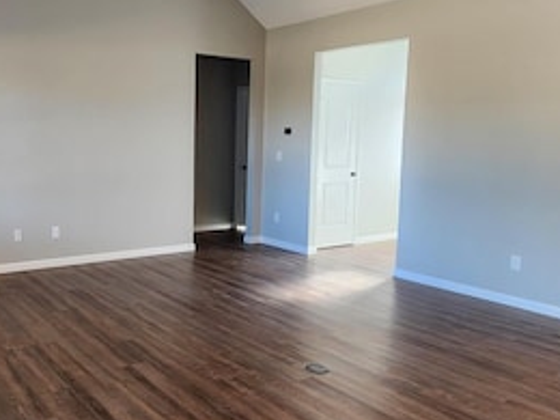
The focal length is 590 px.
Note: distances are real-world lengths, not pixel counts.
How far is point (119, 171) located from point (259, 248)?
6.52 feet

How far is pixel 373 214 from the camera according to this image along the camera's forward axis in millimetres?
7988

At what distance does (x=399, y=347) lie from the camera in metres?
4.00

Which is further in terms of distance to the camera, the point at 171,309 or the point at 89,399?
the point at 171,309

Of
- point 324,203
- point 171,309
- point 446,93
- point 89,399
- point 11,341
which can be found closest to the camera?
point 89,399

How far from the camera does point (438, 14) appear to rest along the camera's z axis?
5396 millimetres

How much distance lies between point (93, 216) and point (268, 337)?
8.92ft

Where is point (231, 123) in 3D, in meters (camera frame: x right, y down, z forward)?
(-0.73, -1.23, 8.38)

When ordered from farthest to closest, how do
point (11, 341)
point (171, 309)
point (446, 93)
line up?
1. point (446, 93)
2. point (171, 309)
3. point (11, 341)

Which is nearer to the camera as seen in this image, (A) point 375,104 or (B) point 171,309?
(B) point 171,309

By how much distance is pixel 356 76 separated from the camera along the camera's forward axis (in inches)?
290

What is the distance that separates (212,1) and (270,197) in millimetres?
2406

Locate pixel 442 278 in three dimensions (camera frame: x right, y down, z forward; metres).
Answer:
(1.40, 0.61, 5.62)

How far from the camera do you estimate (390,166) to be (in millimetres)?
8120

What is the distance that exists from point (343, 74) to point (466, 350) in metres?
4.02

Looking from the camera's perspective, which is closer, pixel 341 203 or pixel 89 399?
pixel 89 399

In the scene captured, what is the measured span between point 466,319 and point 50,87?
4129 mm

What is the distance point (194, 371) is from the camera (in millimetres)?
3355

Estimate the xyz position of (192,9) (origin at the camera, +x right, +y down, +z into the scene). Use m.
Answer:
(-0.98, -2.20, 6.36)

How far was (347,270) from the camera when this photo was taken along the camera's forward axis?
6.15m

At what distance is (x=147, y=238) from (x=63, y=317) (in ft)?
7.49

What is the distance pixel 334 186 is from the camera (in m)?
7.21

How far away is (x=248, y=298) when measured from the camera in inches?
195
